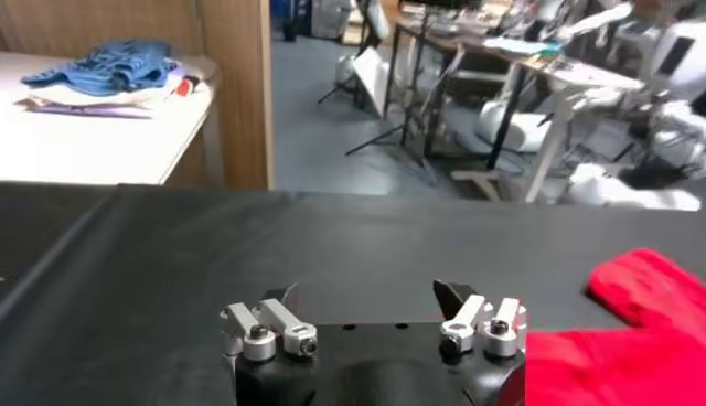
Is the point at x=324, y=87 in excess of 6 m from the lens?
nope

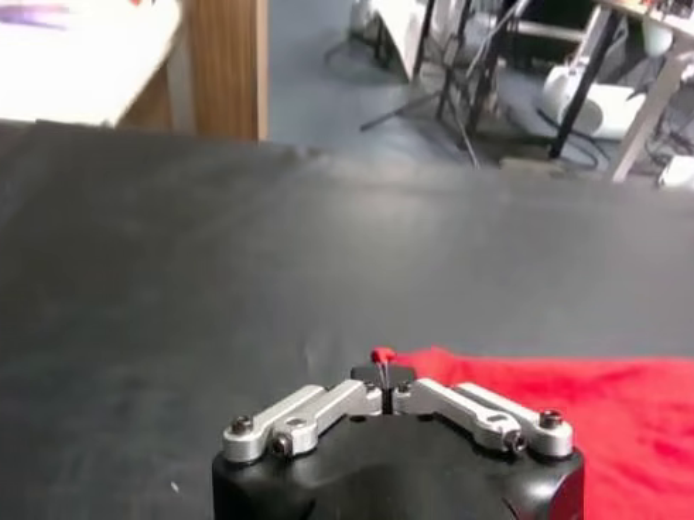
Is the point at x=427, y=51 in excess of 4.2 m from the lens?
nope

